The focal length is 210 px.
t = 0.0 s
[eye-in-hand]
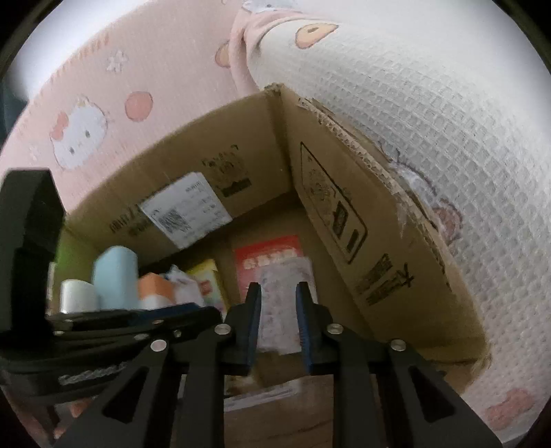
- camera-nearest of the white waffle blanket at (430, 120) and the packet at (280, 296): The white waffle blanket
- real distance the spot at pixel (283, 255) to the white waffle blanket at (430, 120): 9 in
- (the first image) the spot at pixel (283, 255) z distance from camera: 11 in
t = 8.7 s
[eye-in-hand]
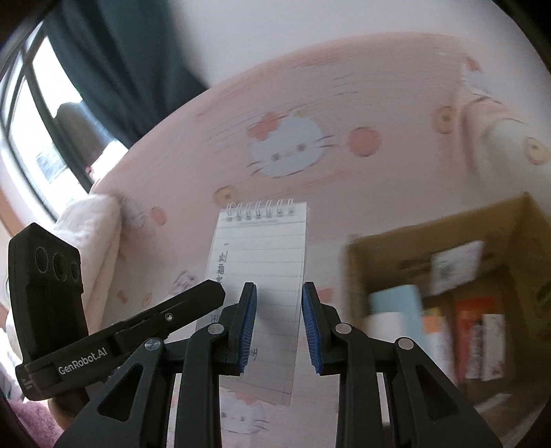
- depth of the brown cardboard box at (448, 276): 8 in
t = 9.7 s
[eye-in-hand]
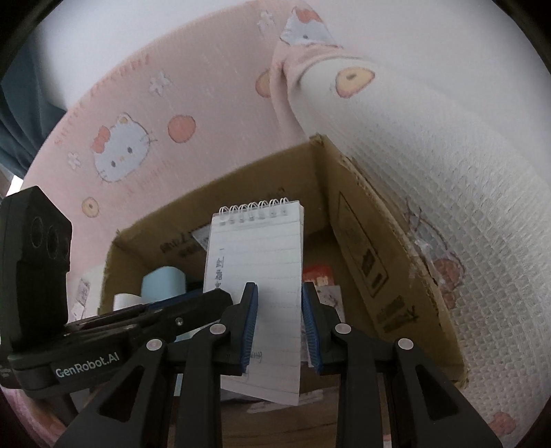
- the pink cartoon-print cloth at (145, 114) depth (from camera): 13 in
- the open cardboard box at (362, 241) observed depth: 7 in
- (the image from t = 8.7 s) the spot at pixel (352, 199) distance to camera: 17 in
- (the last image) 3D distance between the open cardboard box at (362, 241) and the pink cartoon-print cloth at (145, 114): 18 in
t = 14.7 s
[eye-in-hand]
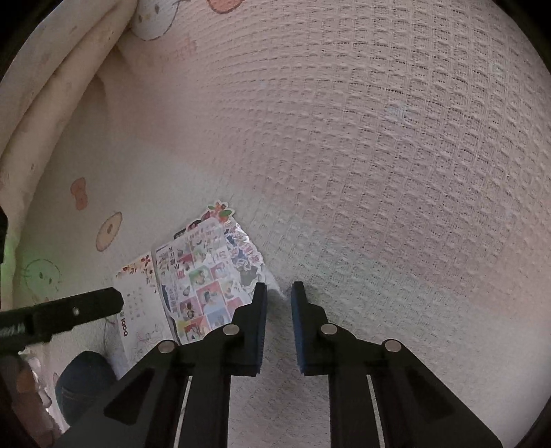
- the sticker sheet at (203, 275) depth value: 5 in
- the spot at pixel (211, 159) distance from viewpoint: 7 in
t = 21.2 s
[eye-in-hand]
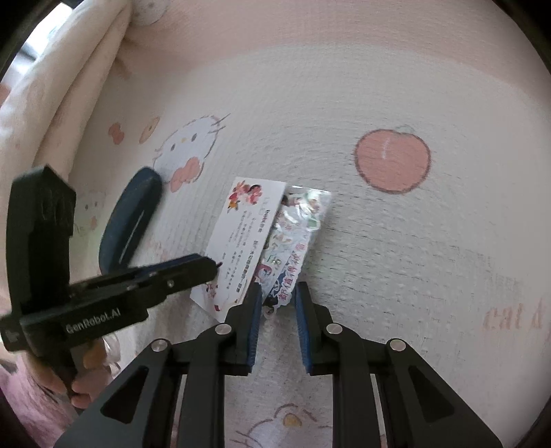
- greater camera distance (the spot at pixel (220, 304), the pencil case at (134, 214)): The pencil case at (134, 214)
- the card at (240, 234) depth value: 6 in
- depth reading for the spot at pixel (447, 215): 4 in
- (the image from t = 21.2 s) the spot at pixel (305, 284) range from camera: 5 in
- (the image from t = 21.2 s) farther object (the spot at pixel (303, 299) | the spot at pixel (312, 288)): The spot at pixel (312, 288)
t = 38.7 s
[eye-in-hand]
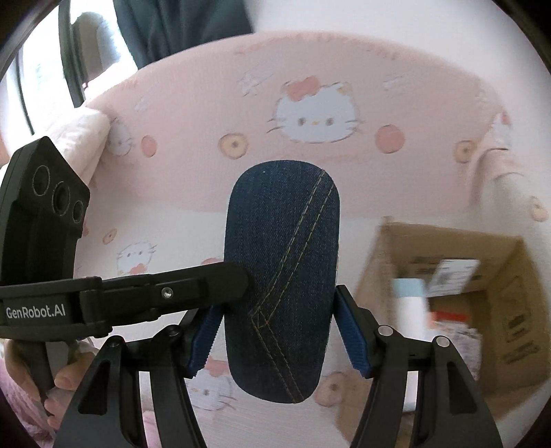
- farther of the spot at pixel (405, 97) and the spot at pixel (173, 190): The spot at pixel (173, 190)
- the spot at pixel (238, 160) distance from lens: 18 in
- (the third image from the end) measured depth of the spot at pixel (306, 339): 3 in
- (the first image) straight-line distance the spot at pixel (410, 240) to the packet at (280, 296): 7 in
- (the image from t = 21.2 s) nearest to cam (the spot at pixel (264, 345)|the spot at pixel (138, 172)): The spot at pixel (264, 345)
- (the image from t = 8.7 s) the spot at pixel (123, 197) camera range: 23 in
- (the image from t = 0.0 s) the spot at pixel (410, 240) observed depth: 3 in
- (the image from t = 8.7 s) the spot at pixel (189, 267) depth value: 24 in
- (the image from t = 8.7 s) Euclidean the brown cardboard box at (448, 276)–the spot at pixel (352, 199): 11 in
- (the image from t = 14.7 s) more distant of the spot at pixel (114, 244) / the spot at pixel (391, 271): The spot at pixel (114, 244)
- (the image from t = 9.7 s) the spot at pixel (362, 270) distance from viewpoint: 8 in
